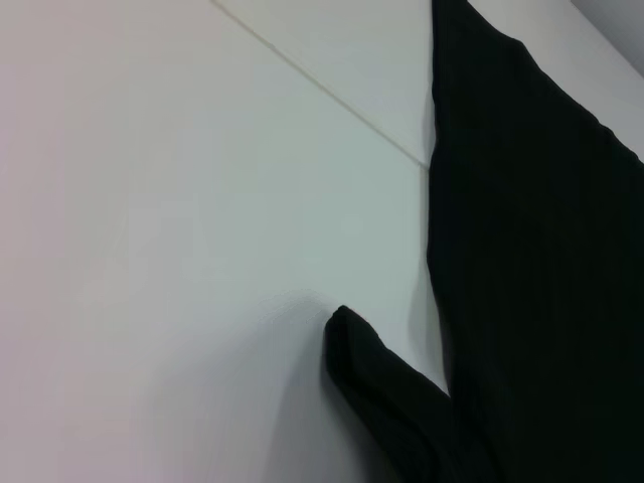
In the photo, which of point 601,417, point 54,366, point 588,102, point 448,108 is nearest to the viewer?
point 54,366

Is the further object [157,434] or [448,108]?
[448,108]

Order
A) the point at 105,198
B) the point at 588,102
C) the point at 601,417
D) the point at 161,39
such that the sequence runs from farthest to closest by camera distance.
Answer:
the point at 588,102, the point at 601,417, the point at 161,39, the point at 105,198

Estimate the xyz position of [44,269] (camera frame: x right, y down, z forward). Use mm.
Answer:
(-82, 8, 189)

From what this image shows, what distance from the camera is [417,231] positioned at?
1.072 ft

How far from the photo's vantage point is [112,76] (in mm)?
244

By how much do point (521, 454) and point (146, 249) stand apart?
19.3 cm

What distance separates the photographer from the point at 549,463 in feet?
0.970

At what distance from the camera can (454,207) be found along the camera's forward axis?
1.177 ft

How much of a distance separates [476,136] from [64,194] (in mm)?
293

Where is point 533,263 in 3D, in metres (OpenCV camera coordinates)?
(0.136, 0.012, 0.383)

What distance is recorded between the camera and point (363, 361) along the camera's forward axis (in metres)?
0.235

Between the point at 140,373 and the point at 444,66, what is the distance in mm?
335

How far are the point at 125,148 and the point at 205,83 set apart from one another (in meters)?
0.064

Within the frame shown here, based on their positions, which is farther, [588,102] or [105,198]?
[588,102]

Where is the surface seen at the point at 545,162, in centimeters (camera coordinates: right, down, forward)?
(17.7, -6.3, 47.3)

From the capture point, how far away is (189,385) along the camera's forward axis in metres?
0.200

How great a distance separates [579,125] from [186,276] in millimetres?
452

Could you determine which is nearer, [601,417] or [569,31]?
[601,417]

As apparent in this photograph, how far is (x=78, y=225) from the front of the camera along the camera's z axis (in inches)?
7.99

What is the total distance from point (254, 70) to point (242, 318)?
0.455 ft

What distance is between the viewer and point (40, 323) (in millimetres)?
180

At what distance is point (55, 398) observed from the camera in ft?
0.566
